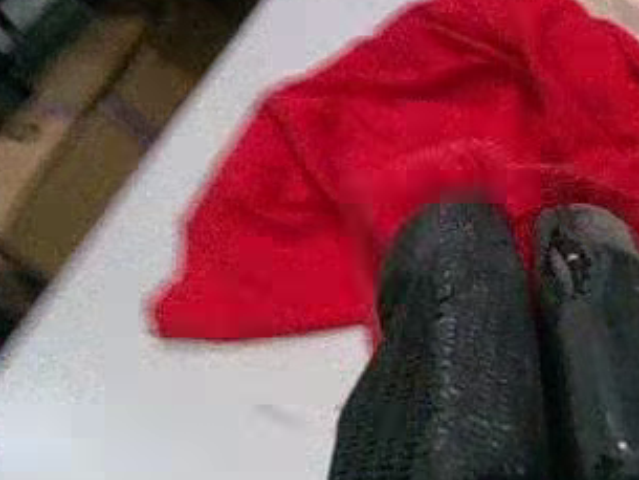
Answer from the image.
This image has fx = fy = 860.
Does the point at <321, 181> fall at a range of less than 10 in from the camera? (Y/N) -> N
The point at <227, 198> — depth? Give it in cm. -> 48
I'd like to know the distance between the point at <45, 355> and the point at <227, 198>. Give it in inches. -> 6
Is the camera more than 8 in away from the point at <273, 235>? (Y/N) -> Y
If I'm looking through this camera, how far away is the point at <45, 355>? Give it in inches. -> 21
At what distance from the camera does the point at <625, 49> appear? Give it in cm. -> 27
